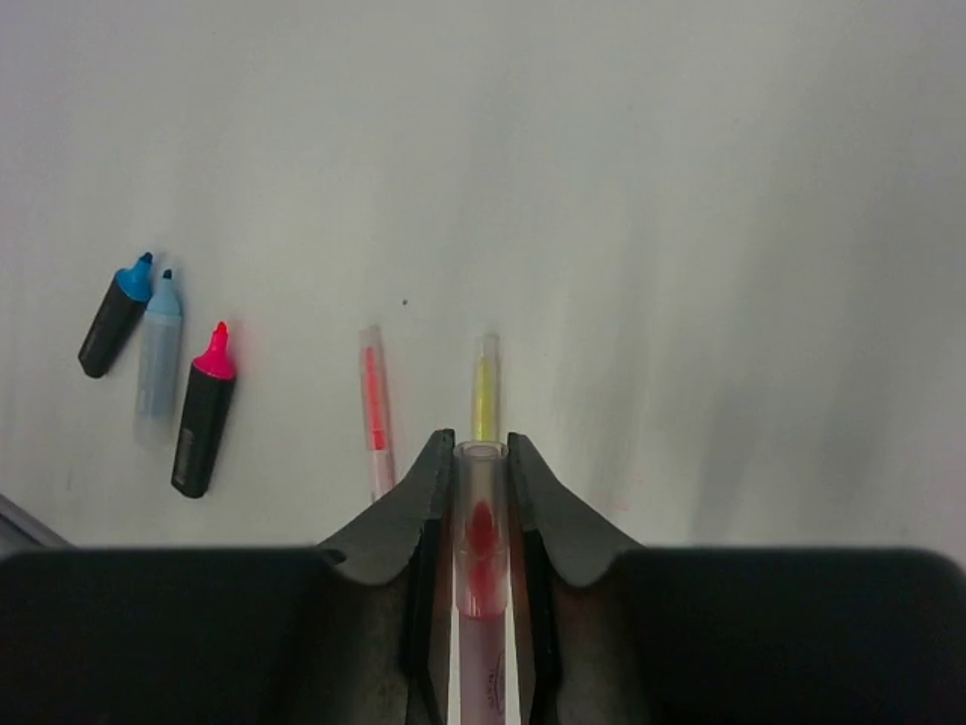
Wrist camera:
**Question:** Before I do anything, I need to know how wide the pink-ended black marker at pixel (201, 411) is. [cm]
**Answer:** 2.5 centimeters.

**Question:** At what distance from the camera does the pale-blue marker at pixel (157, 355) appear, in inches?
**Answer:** 13.1 inches.

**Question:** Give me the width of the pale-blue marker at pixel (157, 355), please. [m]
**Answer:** 0.023 meters.

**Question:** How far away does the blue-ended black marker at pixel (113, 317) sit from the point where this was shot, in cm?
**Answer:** 35.2 centimeters.

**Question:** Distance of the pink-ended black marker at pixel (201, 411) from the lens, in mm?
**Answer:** 309 millimeters.

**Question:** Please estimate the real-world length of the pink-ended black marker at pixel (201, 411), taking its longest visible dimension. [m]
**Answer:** 0.099 meters.

